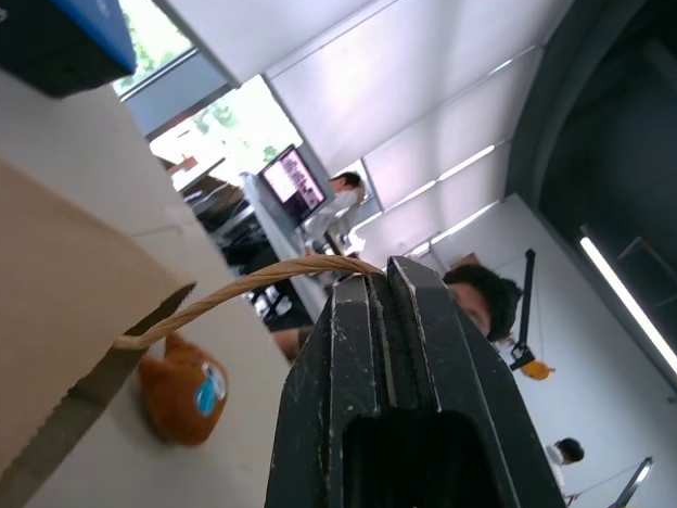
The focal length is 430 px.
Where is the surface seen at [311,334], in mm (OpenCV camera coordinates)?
(-5, 14, 73)

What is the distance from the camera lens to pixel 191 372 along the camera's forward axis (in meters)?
0.355

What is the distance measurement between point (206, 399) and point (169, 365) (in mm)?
42

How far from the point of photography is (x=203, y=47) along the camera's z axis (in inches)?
49.16

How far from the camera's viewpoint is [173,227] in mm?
600

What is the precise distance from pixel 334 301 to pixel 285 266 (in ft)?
0.081

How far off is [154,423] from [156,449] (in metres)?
0.023

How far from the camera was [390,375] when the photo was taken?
64 millimetres

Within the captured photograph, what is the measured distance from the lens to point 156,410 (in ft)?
1.086

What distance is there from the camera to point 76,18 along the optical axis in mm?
390

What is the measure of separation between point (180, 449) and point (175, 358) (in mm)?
77

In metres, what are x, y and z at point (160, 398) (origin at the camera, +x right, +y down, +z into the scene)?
(-0.140, 0.114, 0.333)

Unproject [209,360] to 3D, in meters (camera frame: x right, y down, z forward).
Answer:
(-0.116, 0.097, 0.385)

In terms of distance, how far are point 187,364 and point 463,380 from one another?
345mm

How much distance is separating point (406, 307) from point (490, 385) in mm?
20

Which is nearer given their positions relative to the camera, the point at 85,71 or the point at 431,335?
the point at 431,335

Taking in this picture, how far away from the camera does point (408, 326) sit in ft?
0.234

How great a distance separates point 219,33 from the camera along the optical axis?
123.7 cm

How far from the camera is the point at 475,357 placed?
0.064m
